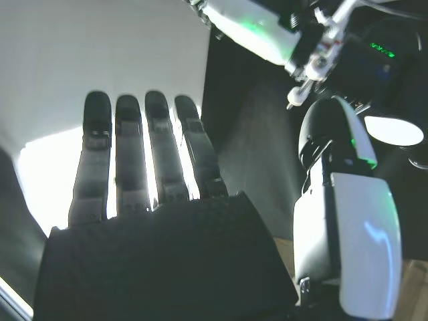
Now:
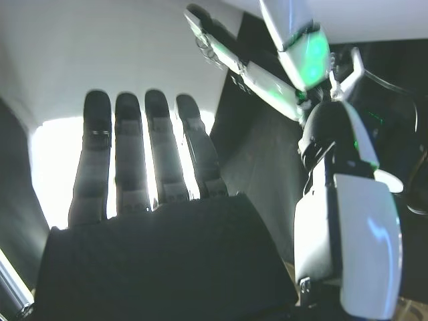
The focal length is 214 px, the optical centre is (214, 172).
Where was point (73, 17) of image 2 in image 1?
[32, 26]
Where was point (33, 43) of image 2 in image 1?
out of view
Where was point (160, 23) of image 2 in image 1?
[128, 17]
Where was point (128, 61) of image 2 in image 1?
[101, 64]
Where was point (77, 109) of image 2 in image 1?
[58, 123]
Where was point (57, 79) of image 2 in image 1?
[29, 96]
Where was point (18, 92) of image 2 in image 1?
out of view
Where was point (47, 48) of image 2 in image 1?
[12, 65]
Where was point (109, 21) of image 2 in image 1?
[72, 24]
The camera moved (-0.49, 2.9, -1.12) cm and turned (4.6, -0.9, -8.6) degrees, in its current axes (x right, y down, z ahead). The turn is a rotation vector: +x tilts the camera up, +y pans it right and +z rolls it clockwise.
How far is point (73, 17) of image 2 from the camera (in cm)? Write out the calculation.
Same point in image 1: (32, 26)
Lens distortion: too large to triangulate
Depth by eye ≈ 45.9 cm
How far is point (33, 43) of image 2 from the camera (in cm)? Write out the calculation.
Same point in image 1: out of view, so can't triangulate
Depth by eye ≈ 44.3 cm
